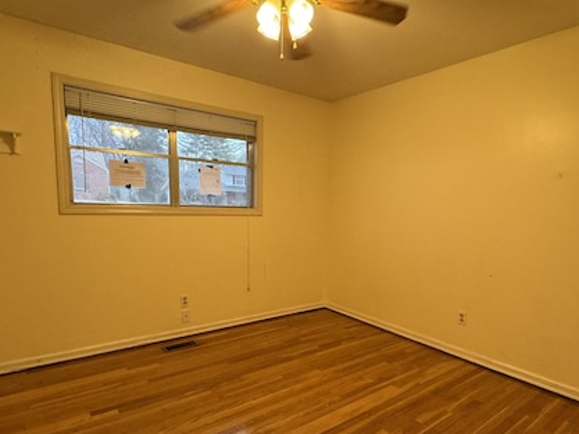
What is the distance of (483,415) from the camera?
193 cm

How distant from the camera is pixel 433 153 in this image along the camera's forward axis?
9.92ft

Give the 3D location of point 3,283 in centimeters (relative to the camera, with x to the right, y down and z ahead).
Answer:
(-190, 47, 257)

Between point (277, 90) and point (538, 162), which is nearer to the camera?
point (538, 162)

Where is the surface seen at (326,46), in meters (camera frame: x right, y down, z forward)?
(0.29, -1.20, 2.71)

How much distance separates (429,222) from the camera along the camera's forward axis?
3048 mm

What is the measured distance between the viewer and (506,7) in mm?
2086

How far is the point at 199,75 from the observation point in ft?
10.8

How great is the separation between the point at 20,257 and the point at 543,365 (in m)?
3.64

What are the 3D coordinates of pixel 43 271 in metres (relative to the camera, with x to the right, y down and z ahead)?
(-1.72, 0.40, 2.69)

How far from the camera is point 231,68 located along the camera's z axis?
3260 mm

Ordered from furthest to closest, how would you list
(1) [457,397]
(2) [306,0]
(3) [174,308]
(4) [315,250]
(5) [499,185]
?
(4) [315,250]
(3) [174,308]
(5) [499,185]
(1) [457,397]
(2) [306,0]

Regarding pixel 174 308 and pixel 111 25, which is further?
pixel 174 308

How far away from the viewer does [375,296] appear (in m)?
3.56

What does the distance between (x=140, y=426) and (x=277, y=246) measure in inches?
85.0

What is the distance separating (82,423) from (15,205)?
1.52 metres

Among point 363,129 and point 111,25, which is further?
point 363,129

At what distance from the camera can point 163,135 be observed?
319 centimetres

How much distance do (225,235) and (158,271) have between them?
2.20 feet

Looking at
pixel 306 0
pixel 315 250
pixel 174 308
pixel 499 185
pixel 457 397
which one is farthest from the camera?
pixel 315 250

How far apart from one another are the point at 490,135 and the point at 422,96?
738mm

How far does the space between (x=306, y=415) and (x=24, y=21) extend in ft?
10.0

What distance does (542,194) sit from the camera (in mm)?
2317
